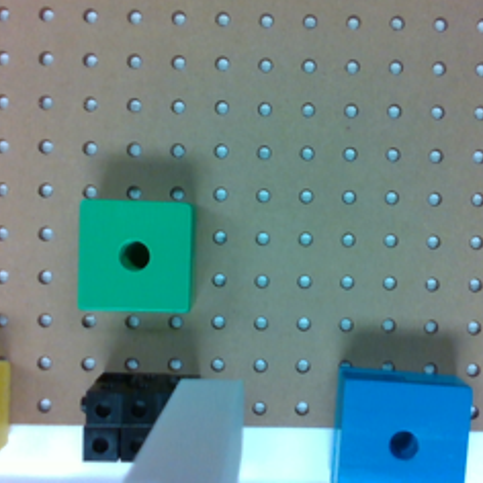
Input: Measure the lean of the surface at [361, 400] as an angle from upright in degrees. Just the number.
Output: 89
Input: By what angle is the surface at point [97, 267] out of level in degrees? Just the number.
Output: 0
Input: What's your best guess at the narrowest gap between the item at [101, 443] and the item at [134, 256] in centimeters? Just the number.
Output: 6
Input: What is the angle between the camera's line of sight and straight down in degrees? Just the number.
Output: 3
